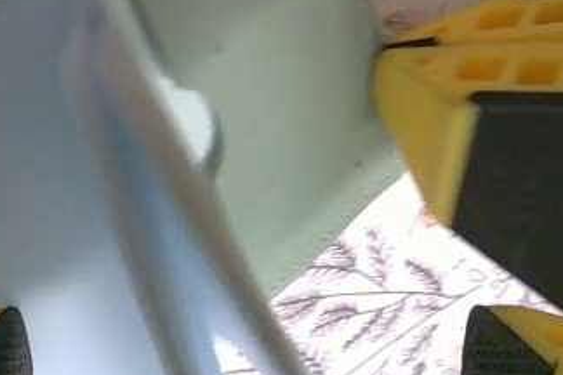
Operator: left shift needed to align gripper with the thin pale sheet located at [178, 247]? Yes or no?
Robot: yes
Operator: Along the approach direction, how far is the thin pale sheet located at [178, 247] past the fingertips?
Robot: 4.6cm ahead.
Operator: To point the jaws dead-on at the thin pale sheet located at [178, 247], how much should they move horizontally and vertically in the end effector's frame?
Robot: Shift 1.4cm to the left and 2.1cm down.
